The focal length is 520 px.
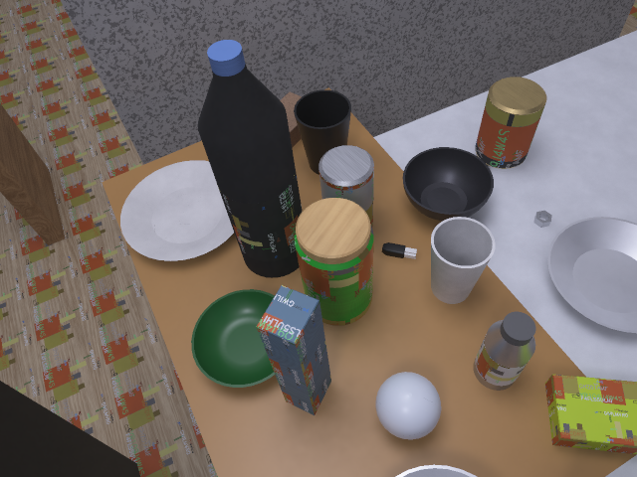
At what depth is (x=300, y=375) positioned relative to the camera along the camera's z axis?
474mm

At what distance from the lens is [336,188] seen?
60.9cm

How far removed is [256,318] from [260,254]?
7.9 centimetres

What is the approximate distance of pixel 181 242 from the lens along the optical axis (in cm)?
71.5

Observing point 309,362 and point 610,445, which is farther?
point 610,445

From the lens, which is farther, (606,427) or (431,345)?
(431,345)

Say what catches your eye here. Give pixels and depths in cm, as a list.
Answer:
- bowl (447,183): 74.0 cm
- plate (176,213): 74.6 cm
- bottle (251,161): 49.9 cm
- jar (336,258): 51.0 cm

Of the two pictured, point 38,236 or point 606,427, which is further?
point 38,236

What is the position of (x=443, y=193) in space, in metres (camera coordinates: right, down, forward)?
(0.175, -0.064, 0.731)

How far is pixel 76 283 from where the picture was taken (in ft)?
5.647

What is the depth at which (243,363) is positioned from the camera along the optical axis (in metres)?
0.608

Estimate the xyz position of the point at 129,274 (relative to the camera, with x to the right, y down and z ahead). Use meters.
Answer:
(-0.625, 0.120, 1.726)

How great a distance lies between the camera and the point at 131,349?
5.153ft

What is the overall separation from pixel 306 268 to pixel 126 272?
1345 mm

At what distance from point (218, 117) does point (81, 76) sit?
7.297 feet

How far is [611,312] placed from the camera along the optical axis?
61.0 cm

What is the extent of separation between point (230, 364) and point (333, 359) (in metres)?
0.121

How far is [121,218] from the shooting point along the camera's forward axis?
727 millimetres
